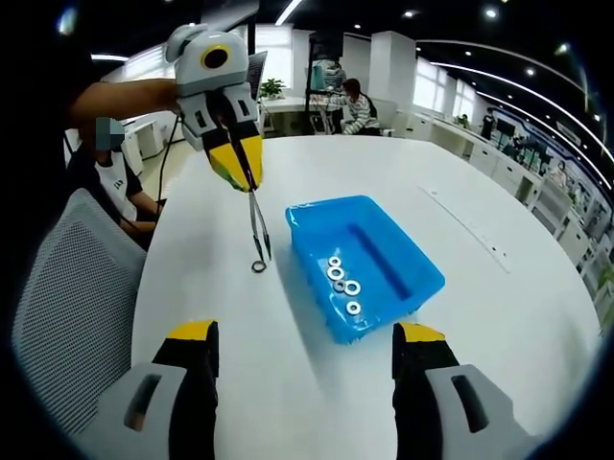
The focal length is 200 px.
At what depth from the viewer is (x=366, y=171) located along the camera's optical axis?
480 mm

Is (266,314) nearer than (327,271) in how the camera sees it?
Yes

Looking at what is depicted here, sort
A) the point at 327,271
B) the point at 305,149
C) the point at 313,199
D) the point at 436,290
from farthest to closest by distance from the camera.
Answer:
the point at 305,149
the point at 313,199
the point at 327,271
the point at 436,290

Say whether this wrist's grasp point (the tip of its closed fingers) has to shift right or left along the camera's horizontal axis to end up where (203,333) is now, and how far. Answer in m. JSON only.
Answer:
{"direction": "left", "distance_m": 0.054}

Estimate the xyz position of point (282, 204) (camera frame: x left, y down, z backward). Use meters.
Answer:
(0.047, -0.052, -0.349)

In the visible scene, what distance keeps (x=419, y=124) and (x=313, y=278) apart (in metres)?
3.44

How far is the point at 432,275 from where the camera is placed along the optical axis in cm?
18.1

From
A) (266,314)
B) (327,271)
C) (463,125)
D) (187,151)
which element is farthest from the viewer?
(463,125)

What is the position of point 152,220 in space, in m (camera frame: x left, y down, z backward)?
(0.682, -0.059, -0.685)

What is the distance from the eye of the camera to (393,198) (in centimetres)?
38.4

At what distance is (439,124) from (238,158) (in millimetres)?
3303

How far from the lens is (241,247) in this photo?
0.27 m

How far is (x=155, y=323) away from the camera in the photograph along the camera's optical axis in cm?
16.6

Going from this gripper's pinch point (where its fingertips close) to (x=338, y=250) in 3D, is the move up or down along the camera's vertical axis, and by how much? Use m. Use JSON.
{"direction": "up", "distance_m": 0.040}

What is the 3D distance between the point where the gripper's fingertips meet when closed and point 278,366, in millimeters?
73

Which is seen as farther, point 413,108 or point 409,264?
point 413,108

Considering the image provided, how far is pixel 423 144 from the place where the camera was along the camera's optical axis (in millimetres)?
834

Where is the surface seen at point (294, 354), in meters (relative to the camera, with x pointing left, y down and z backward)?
(0.014, 0.112, -0.165)

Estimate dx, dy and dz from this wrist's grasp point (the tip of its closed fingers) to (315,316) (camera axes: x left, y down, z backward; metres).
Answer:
(-0.002, 0.023, -0.071)

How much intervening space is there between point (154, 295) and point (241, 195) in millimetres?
243

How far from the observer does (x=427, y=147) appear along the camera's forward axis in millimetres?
806

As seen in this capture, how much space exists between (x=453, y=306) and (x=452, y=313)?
0.01 metres

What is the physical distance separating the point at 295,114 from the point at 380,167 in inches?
98.30

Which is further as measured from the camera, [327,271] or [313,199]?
[313,199]

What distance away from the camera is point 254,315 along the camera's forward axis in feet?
0.64

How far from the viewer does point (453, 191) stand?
0.45m

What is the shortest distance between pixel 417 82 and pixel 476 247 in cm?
514.8
